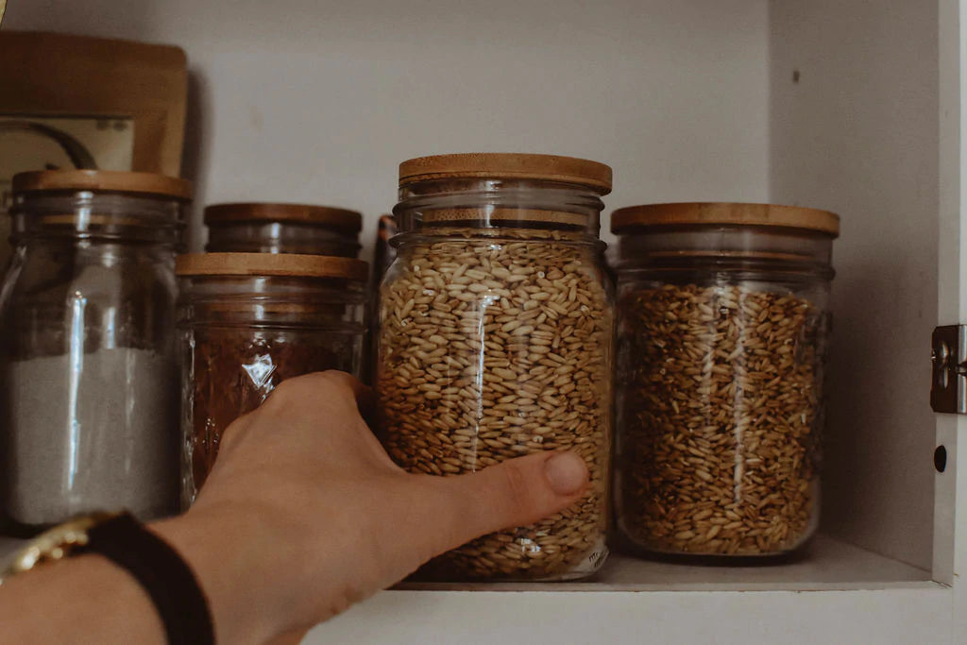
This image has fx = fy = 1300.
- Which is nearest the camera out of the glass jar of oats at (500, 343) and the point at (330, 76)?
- The glass jar of oats at (500, 343).
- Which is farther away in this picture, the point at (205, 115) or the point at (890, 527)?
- The point at (205, 115).
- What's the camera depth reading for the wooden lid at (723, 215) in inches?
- 22.4in.
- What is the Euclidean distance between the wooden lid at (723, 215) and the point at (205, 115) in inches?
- 12.5in.
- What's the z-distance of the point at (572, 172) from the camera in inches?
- 20.6in.
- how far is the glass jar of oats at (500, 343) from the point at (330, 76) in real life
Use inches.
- 11.3in.
